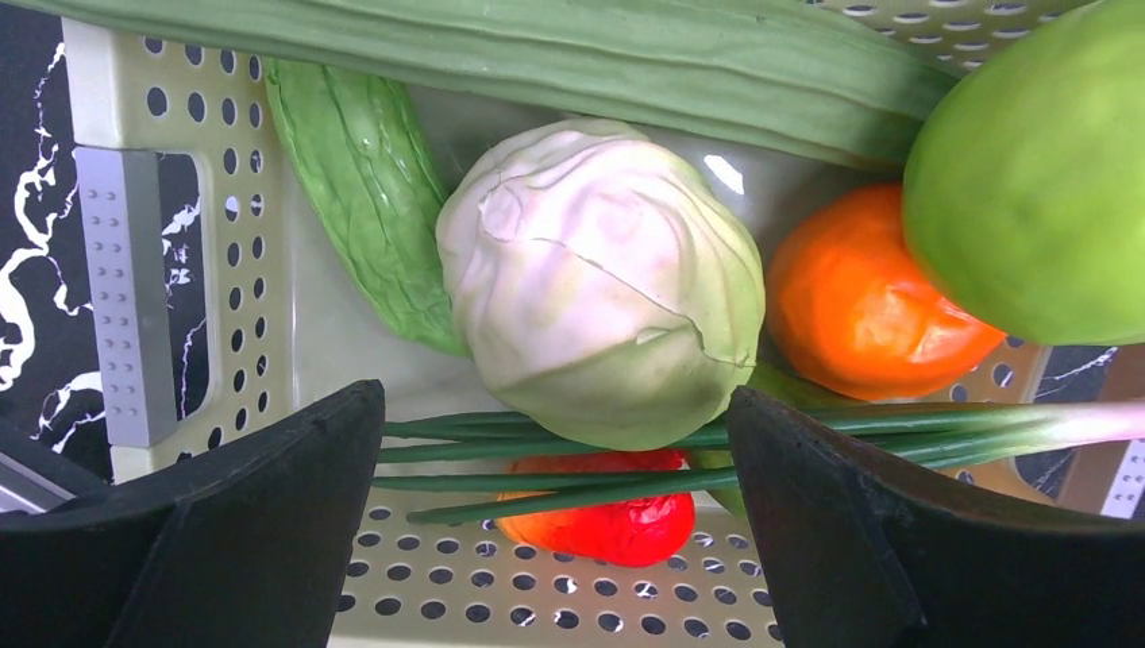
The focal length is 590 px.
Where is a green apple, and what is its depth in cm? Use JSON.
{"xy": [1033, 174], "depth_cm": 12.3}
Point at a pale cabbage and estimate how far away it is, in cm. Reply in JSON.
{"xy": [602, 277], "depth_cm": 13.0}
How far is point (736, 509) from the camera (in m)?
0.21
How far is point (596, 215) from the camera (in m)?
0.13
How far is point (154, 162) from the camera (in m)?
0.15
